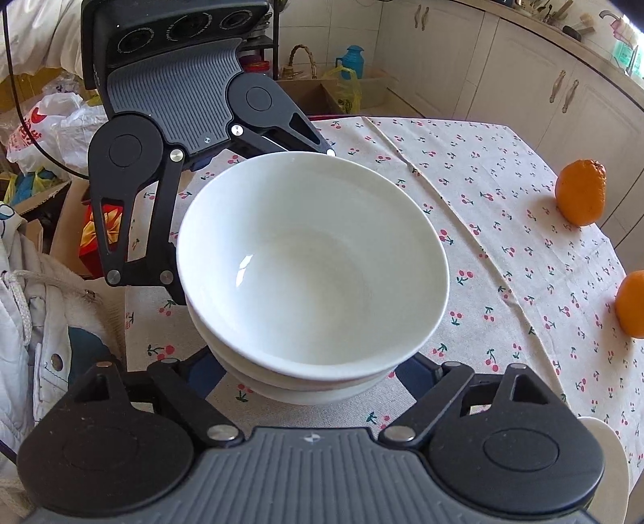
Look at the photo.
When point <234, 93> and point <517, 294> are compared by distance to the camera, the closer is point <234, 93>.
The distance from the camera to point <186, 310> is 0.192 meters.
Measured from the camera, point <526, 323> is 0.200 meters away.
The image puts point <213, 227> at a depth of 0.116 meters.
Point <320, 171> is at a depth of 0.134 meters.
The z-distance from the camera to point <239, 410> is 0.160 meters.
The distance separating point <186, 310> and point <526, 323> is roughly 0.263 meters.
